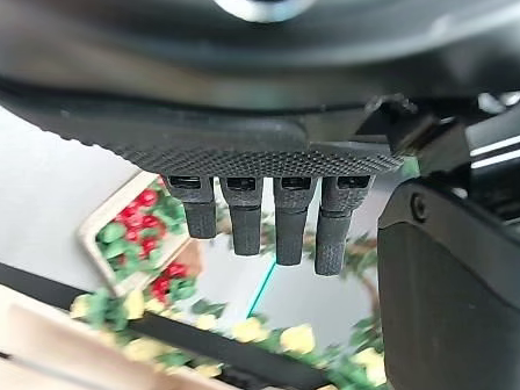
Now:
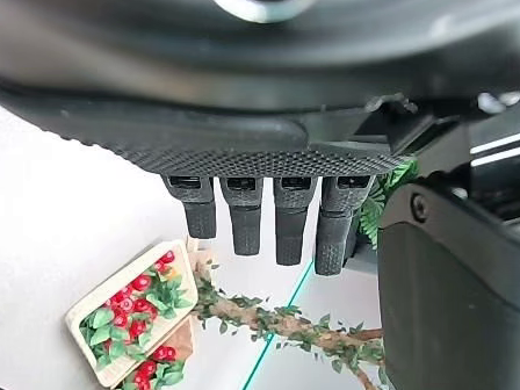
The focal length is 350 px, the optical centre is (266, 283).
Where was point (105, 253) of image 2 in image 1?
[107, 166]
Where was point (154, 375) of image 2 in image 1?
[169, 290]
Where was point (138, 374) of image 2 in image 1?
[154, 288]
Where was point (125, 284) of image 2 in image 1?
[132, 199]
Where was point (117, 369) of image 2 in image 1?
[134, 283]
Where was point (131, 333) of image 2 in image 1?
[144, 248]
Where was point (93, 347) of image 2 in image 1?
[109, 261]
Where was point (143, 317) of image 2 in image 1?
[152, 233]
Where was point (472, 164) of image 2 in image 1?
on the gripper
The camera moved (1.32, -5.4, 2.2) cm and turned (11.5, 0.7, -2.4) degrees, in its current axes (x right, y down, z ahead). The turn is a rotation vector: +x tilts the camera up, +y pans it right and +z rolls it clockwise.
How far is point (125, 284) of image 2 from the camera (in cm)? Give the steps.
In image 1: (132, 199)
Lens distortion: small
Without the rotation = (132, 199) rotated by (-11.5, -0.7, 2.4) degrees = (133, 265)
Shift in y = 265 − 284 = -19 px
Pixels from centre = 265 − 283 = -18 px
Depth = (focal length × move down − pixels from centre × move ahead) / shift = (350 × (-5.4) − (-18) × 2.2) / (-19) = (-1890 − (-39.6)) / (-19) = -1850.4 / (-19) = 97.4 cm
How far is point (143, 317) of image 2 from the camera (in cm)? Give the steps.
In image 1: (152, 233)
Lens distortion: small
Without the rotation = (152, 233) rotated by (-11.5, -0.7, 2.4) degrees = (149, 299)
Shift in y = 299 − 317 = -18 px
Pixels from centre = 299 − 283 = 16 px
Depth = (focal length × move down − pixels from centre × move ahead) / shift = (350 × (-5.4) − 16 × 2.2) / (-18) = (-1890 − 35.2) / (-18) = -1925.2 / (-18) = 107.0 cm
